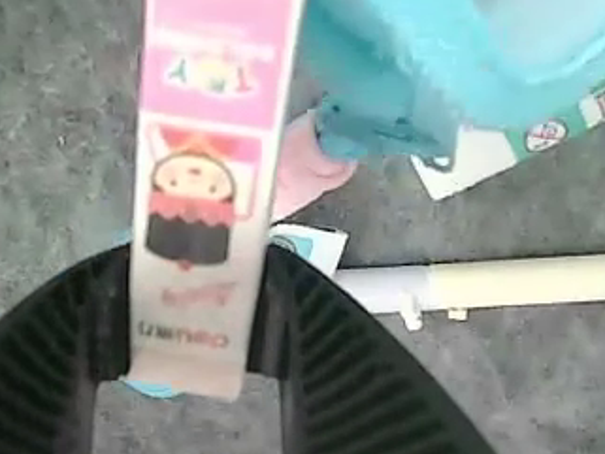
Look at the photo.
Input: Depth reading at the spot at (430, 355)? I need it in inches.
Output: 9.8 in
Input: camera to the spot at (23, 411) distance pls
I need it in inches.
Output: 3.7 in
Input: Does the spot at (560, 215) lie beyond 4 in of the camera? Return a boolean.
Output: True
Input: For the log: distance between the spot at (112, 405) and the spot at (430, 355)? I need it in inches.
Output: 3.7 in
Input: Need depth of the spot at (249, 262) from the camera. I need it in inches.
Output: 4.4 in
